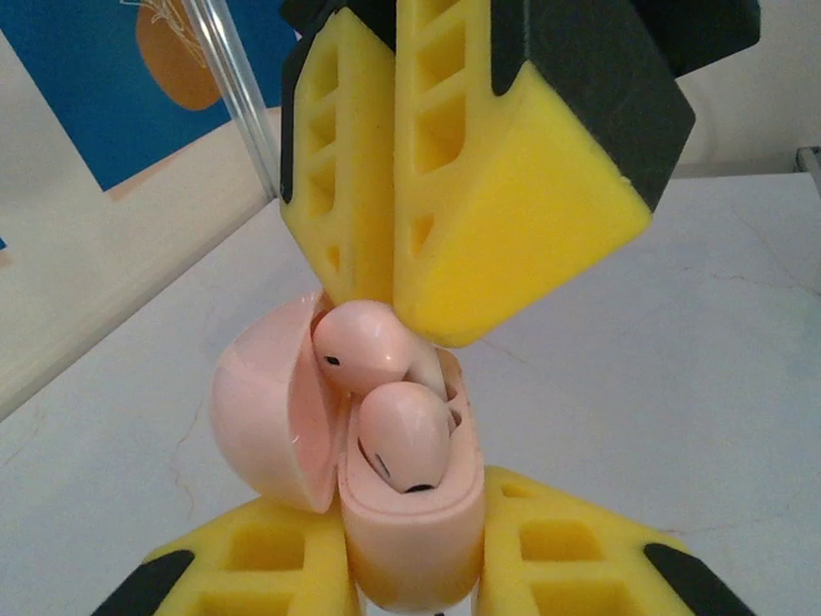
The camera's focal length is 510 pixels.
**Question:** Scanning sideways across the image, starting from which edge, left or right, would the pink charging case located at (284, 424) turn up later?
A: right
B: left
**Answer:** A

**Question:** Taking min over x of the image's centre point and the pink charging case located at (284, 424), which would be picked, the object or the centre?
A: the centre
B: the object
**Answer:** B

